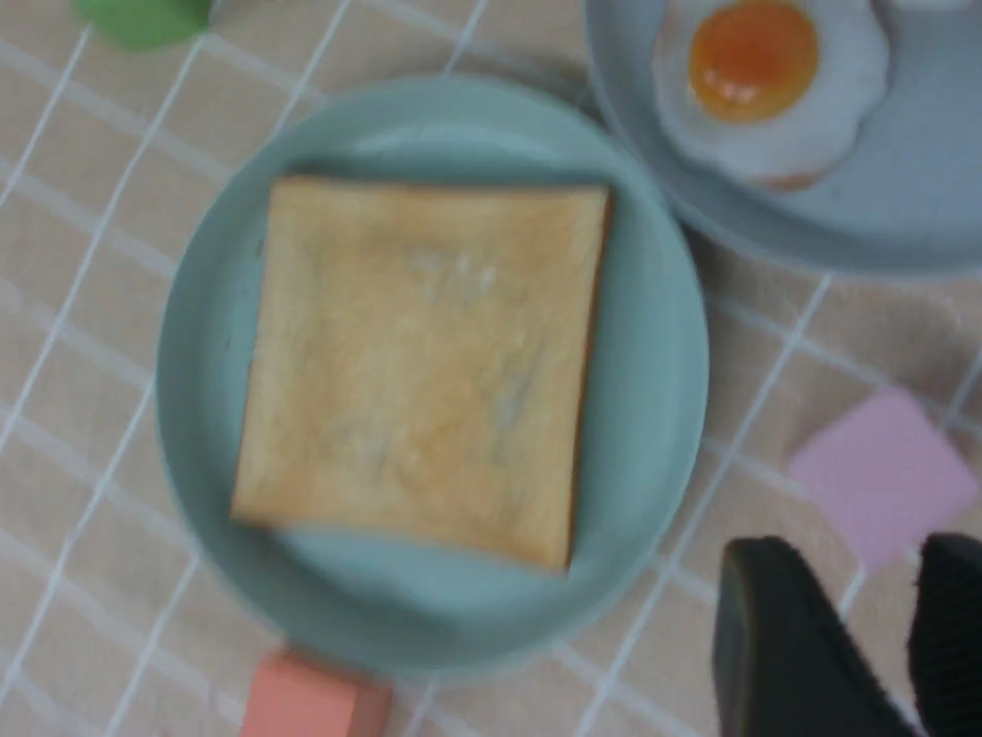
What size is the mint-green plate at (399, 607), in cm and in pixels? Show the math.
Actual size ≈ 19.2 cm
Edges: (422, 78), (443, 674)
Size in the image = sqrt((443 - 422)^2 + (674 - 78)^2) = 596 px
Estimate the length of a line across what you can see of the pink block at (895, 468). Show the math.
Actual size ≈ 3.6 cm
Edges: (830, 521), (940, 433)
Size in the image = sqrt((940 - 830)^2 + (521 - 433)^2) = 141 px
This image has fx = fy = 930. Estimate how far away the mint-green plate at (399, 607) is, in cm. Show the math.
Depth = focal length * actual size / size in the image = 930 * 19.2 / 596 = 30.0 cm
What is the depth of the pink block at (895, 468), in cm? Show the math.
Depth = focal length * actual size / size in the image = 930 * 3.6 / 141 = 23.7 cm
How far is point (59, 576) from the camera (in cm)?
35.1
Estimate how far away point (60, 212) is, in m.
0.36
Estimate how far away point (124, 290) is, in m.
0.35
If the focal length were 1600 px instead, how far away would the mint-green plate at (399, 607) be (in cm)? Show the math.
Depth = focal length * actual size / size in the image = 1600 * 19.2 / 596 = 51.5 cm
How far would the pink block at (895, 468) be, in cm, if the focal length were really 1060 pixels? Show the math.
Depth = focal length * actual size / size in the image = 1060 * 3.6 / 141 = 27.1 cm
